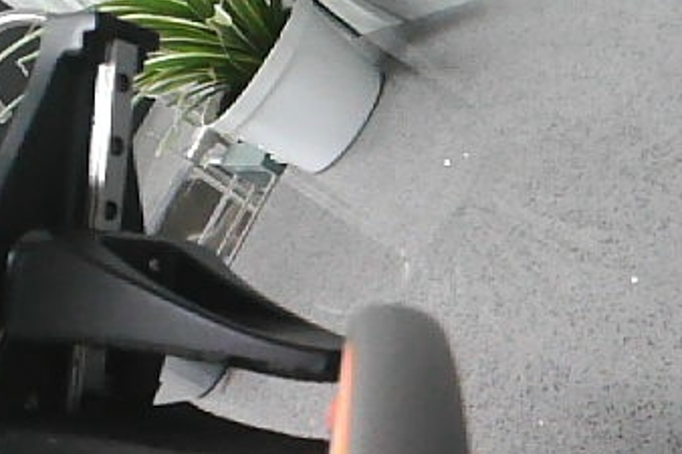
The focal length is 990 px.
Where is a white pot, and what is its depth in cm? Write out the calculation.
Location: (293, 87)
Edge pixels: (270, 153), (348, 31)
Span in the image = √((348 - 270)² + (153 - 31)²) = 145 px
Real span ≈ 15.3 cm
Distance from the camera = focal length · real span / span in the image = 990 · 15.3 / 145 = 104.5 cm
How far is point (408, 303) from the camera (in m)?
0.76
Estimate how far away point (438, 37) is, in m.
1.02
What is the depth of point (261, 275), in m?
1.10
